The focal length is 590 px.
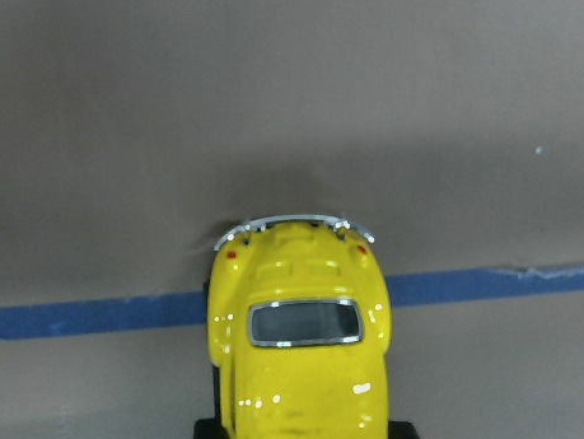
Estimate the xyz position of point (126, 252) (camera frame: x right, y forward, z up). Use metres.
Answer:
(-0.046, 0.160, -0.009)

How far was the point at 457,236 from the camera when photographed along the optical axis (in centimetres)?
17.2

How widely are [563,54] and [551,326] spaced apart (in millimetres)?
81

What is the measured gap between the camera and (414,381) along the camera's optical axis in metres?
0.184

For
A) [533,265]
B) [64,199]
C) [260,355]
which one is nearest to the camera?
[260,355]

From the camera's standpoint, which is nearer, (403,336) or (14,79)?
(14,79)

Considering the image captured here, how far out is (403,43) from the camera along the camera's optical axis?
6.10 inches

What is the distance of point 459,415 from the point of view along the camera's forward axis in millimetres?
190

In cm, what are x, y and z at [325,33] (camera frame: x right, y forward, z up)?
(0.8, 15.1, 4.7)

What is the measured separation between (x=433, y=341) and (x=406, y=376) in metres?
0.014

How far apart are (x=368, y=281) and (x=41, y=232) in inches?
3.45

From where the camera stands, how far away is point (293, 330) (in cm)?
13.3

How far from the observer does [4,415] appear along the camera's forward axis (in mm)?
168

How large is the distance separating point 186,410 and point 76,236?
0.063 m

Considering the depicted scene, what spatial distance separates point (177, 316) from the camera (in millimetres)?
167

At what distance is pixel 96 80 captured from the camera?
147 millimetres

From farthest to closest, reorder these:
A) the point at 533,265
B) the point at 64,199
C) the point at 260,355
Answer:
the point at 533,265
the point at 64,199
the point at 260,355

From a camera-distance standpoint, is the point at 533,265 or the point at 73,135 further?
the point at 533,265

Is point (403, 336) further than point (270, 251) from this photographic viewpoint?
Yes

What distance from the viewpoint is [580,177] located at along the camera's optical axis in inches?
6.79

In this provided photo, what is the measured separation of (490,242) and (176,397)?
10.4cm

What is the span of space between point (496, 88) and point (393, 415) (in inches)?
4.02

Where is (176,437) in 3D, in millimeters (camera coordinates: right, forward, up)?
(-36, 178, -67)
